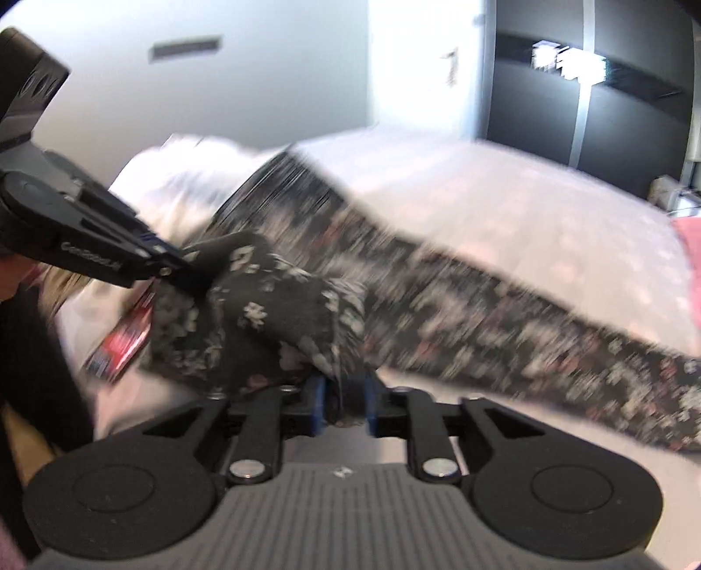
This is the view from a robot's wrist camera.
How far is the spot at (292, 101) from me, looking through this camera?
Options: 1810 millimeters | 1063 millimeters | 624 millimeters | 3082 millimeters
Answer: 1810 millimeters
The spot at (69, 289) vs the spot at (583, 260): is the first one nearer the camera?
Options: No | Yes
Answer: Yes
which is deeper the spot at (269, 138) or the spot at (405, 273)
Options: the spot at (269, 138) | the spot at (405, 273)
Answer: the spot at (269, 138)
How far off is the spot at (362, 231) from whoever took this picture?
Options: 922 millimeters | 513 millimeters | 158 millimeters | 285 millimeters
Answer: 513 millimeters
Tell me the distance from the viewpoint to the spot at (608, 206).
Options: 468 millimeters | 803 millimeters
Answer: 803 millimeters
